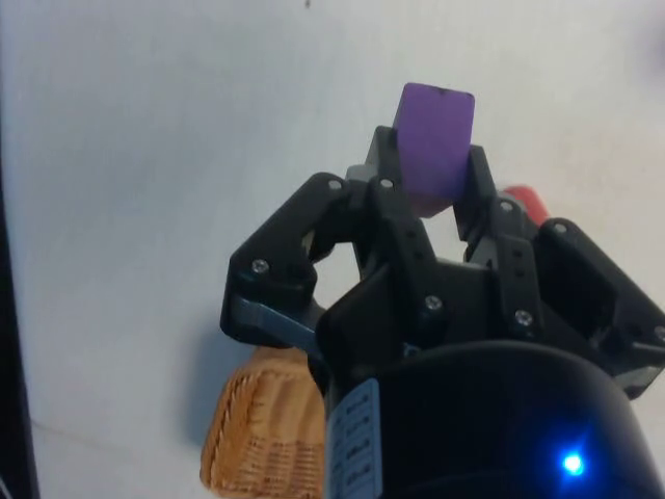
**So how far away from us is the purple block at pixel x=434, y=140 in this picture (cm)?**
22.3 centimetres.

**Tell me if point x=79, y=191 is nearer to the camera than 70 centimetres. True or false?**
True.

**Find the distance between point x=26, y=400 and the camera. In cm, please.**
56.3 centimetres.

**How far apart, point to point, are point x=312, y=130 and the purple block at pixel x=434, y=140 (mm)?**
194 millimetres.

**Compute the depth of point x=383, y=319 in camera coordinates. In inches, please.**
5.6 inches.

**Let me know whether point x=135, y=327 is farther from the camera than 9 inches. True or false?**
True.

